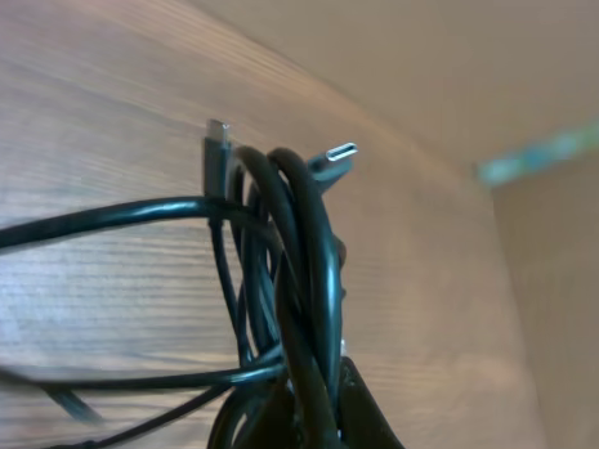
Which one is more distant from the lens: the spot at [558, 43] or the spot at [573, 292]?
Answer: the spot at [573, 292]
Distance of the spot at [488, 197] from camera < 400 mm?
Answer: no
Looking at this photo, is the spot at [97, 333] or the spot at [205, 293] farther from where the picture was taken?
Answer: the spot at [205, 293]
